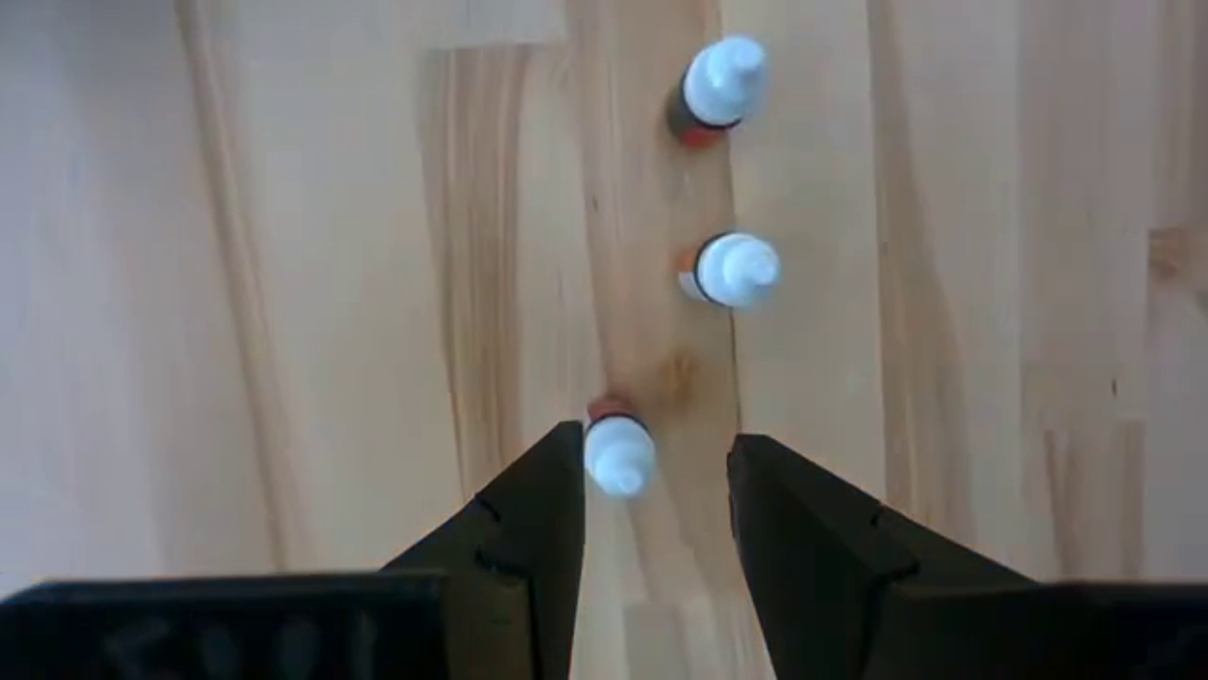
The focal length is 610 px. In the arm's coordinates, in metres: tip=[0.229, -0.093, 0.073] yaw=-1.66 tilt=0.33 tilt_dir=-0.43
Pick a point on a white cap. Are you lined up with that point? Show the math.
White cap: pixel (618, 446)
Where the gripper would land: (633, 419)
Error right in the image ≈ -0.005 m
Error up in the image ≈ -0.004 m
Image right, in the arm's axes = (cos(yaw), sin(yaw)) = (cos(-1.66), sin(-1.66)) = (-0.089, -0.996)
Image up, in the arm's axes = (-sin(yaw), cos(yaw)) = (0.996, -0.089)
Move = error right × image right + error up × image up = -0.005 × (-0.089, -0.996) + (-0.004) × (0.996, -0.089) = (-0.004, 0.005) m
Target = tip + move = (0.229, -0.093) + (-0.004, 0.005) = (0.225, -0.088) m
Distance to move = √((-0.004)² + 0.005²) = 0.006 m
Lined up (within 0.02 m)? 0.006 < 0.02, so yes
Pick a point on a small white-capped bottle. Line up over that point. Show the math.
Small white-capped bottle: pixel (727, 271)
Where the gripper would land: (633, 419)
Error right in the image ≈ 0.020 m
Error up in the image ≈ 0.035 m
Image right, in the arm's axes = (cos(yaw), sin(yaw)) = (cos(-1.66), sin(-1.66)) = (-0.089, -0.996)
Image up, in the arm's axes = (-sin(yaw), cos(yaw)) = (0.996, -0.089)
Move = error right × image right + error up × image up = 0.020 × (-0.089, -0.996) + 0.035 × (0.996, -0.089) = (0.033, -0.023) m
Target = tip + move = (0.229, -0.093) + (0.033, -0.023) = (0.262, -0.116) m
Distance to move = √(0.033² + (-0.023)²) = 0.040 m
Lined up to begin with (within 0.02 m)? 0.040 ≥ 0.02, so no
